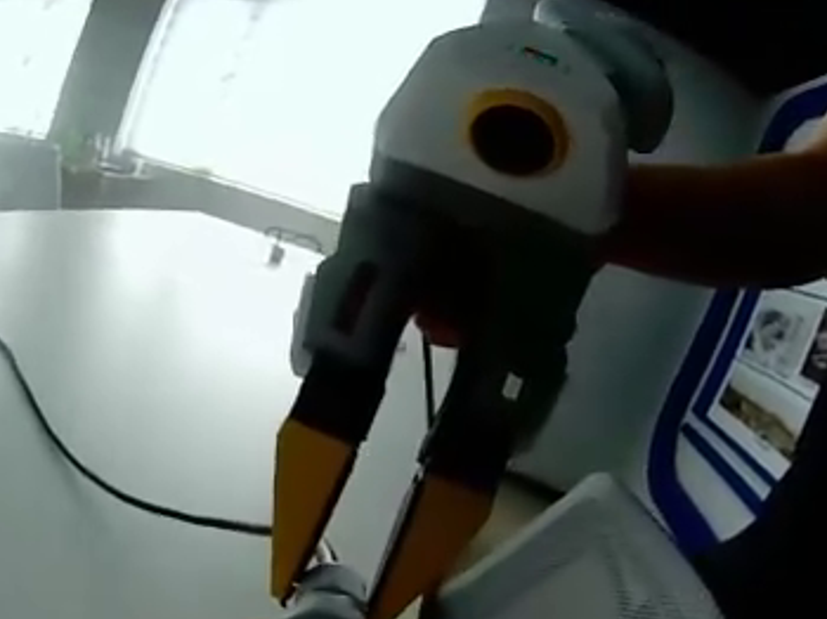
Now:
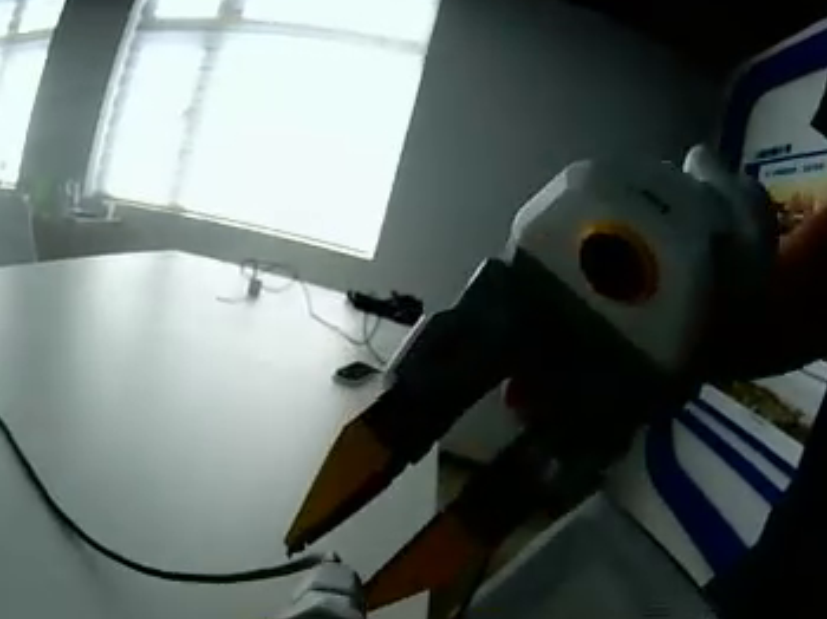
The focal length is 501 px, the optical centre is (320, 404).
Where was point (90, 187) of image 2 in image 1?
[121, 143]
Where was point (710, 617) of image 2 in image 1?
[708, 603]
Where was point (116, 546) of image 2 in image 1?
[115, 481]
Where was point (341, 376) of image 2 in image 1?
hidden
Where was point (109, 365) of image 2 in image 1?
[125, 311]
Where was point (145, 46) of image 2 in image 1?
[189, 9]
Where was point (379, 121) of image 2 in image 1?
hidden
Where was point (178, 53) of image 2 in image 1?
[222, 19]
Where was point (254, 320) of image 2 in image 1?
[273, 283]
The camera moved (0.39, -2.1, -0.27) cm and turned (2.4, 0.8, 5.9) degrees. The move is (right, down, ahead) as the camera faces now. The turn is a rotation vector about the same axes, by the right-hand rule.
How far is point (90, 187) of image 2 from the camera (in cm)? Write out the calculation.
Same point in image 1: (121, 143)
Lens distortion: too large to triangulate
Depth by eye: about 271.6 cm
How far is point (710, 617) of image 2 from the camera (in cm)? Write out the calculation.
Same point in image 1: (708, 603)
Lens distortion: too large to triangulate
Depth by eye: about 18.7 cm
